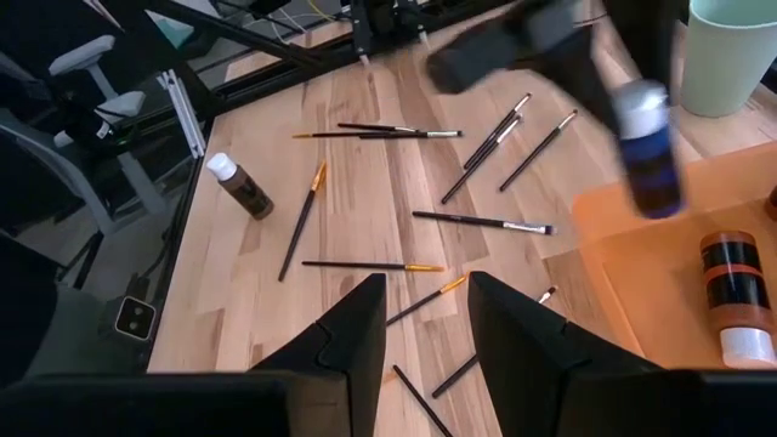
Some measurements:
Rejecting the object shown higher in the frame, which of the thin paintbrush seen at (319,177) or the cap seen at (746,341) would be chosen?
the cap
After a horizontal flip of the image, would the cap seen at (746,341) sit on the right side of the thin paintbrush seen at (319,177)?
no
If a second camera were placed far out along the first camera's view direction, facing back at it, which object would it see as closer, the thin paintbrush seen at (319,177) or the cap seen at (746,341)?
the thin paintbrush
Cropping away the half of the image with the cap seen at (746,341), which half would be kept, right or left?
left
